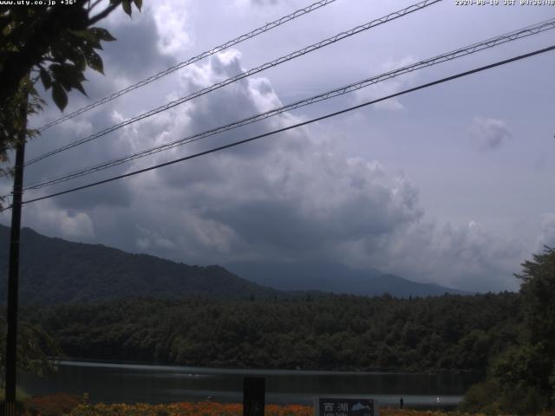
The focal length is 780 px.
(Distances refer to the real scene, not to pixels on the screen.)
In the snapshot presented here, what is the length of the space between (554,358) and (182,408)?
1462 cm

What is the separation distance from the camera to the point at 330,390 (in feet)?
192

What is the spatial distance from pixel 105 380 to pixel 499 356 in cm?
4408

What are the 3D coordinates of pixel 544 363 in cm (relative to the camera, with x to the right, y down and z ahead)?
(970, 566, 2820)

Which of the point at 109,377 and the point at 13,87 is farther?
the point at 109,377

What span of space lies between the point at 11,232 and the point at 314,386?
48.7m

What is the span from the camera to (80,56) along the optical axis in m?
5.00

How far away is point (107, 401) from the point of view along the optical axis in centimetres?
4044

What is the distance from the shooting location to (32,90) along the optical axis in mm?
8055

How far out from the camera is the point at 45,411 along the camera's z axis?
21547mm

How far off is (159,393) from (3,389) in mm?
28027

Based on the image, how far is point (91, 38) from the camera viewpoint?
5000 millimetres

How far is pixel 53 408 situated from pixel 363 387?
49.1 meters

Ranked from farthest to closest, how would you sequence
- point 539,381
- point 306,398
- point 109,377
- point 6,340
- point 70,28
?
point 109,377
point 306,398
point 539,381
point 6,340
point 70,28

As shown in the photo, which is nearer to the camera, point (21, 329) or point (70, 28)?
point (70, 28)

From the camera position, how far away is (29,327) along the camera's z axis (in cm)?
2572

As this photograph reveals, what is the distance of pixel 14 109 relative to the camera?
7.68 metres

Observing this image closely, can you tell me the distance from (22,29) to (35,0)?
0.69 ft

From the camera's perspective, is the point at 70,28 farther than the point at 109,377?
No

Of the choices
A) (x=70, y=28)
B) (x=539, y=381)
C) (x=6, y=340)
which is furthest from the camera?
(x=539, y=381)

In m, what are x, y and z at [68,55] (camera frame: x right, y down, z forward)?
(-1.33, -0.97, 4.95)

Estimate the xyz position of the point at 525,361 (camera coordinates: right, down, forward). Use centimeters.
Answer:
(913, 567, 2859)

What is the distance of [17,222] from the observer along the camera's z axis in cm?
2112
